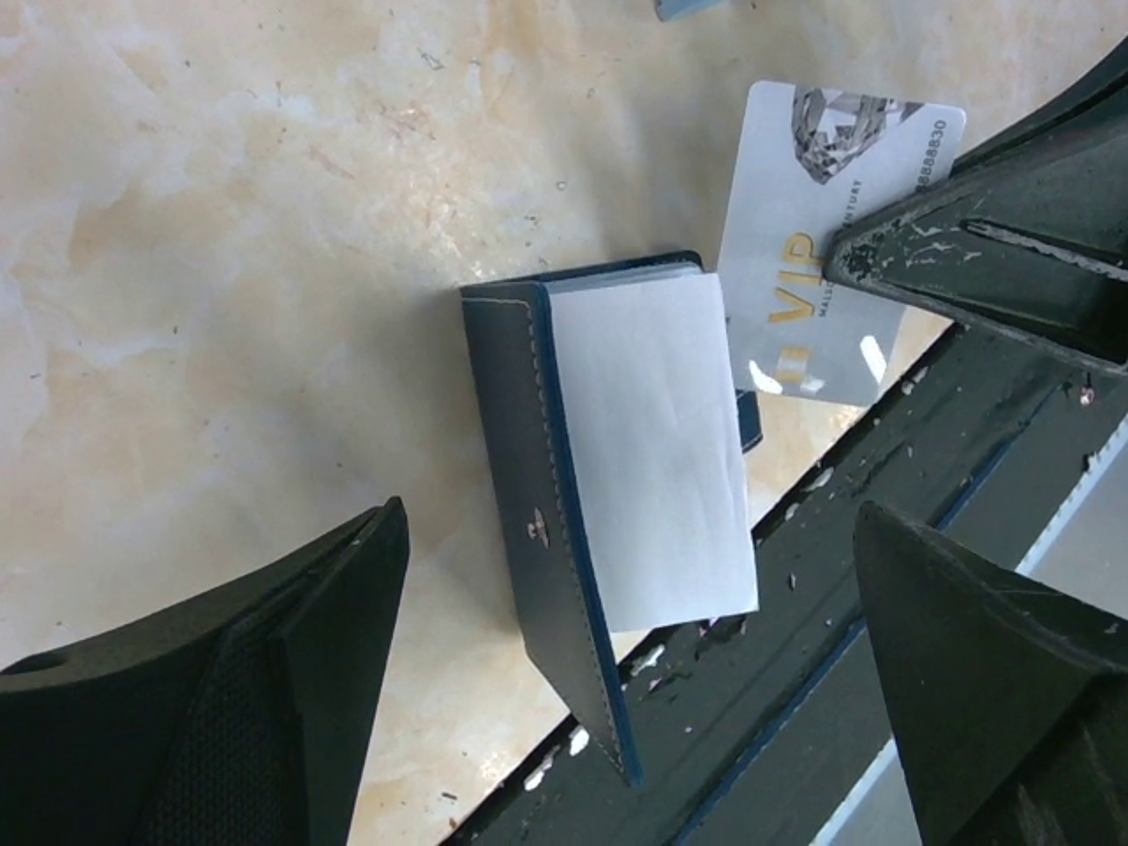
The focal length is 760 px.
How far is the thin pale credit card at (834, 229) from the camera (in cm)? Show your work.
Actual span ≈ 8.1 cm
Edges: (803, 398), (859, 96)
Span in pixels = √((859 - 803)² + (398 - 96)²) = 307 px
Distance from the camera = focal length × actual span / span in pixels = 760 × 8.1 / 307 = 20.1 cm
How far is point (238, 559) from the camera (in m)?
0.182
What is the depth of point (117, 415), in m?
0.166
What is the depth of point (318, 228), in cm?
18.5
